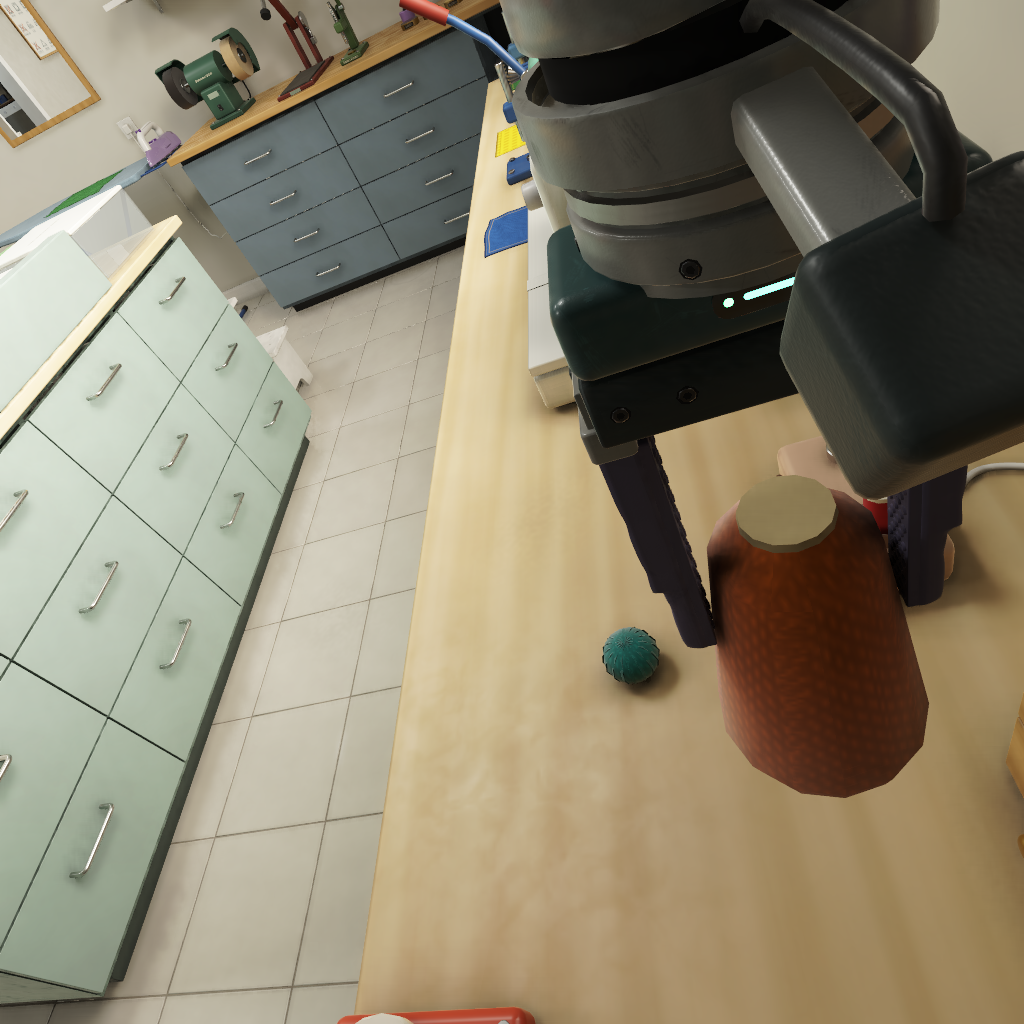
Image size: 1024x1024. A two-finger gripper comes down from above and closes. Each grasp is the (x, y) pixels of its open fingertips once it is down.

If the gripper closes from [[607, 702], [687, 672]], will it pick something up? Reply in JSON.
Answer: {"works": false, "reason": "slips"}

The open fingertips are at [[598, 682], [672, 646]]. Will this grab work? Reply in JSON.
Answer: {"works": true}

